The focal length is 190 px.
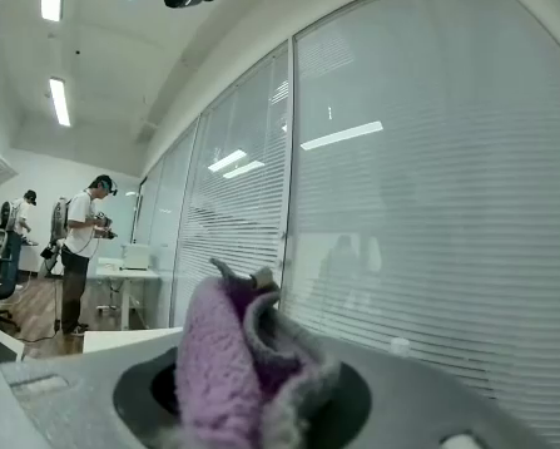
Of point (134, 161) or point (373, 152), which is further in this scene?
point (134, 161)

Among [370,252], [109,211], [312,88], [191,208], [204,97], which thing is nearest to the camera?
[370,252]

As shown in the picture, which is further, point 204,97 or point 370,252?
point 204,97

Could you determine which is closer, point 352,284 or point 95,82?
point 352,284

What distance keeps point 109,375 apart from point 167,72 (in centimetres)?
313.9

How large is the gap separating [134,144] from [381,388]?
4.666 metres

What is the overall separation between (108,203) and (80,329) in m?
2.442

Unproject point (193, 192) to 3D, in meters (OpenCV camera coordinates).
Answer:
(-0.657, -0.255, 1.348)

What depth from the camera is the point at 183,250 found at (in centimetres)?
127.4

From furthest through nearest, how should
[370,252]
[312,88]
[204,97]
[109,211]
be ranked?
[109,211]
[204,97]
[312,88]
[370,252]

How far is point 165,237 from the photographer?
1583 mm

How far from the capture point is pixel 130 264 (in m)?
1.536

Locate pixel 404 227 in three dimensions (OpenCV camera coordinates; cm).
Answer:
(33.1, 0.6, 47.9)

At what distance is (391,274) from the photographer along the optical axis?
18.57 inches

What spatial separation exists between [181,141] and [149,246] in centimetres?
126.4

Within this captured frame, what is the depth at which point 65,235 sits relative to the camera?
1026 millimetres

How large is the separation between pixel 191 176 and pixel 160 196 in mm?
851

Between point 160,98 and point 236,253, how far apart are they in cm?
301.9

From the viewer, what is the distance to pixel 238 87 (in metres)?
1.244

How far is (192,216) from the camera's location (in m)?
1.281

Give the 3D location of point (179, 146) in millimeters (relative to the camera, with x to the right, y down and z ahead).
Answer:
(-1094, -905, 1857)

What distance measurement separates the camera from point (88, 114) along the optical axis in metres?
2.073

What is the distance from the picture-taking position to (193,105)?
1.737m
